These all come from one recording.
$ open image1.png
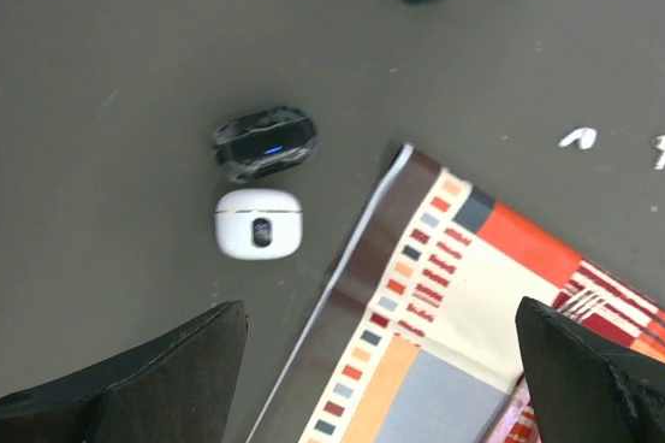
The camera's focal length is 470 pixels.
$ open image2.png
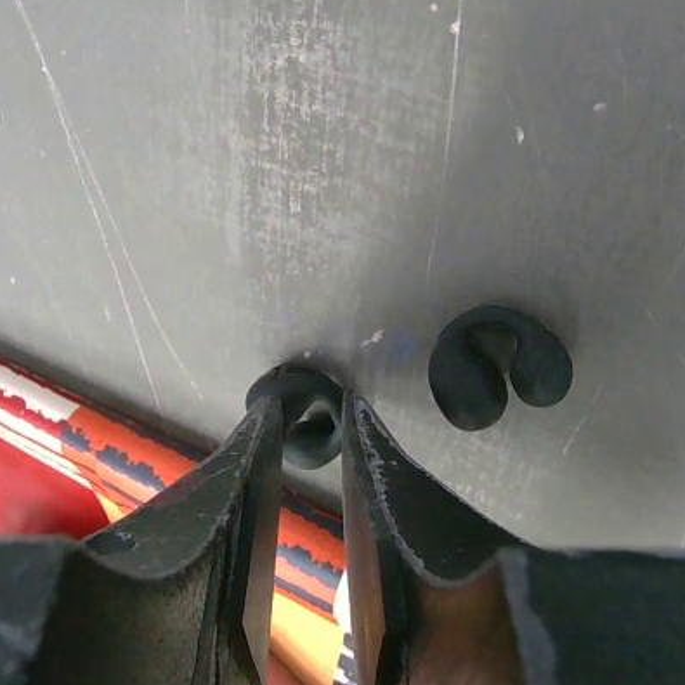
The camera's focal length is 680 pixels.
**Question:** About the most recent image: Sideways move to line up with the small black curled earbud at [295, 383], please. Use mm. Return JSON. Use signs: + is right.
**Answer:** {"right_mm": -4}

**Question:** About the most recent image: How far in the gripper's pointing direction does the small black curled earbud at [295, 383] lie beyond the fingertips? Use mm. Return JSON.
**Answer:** {"value_mm": 8}

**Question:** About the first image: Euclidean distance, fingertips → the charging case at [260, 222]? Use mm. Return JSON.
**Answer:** {"value_mm": 168}

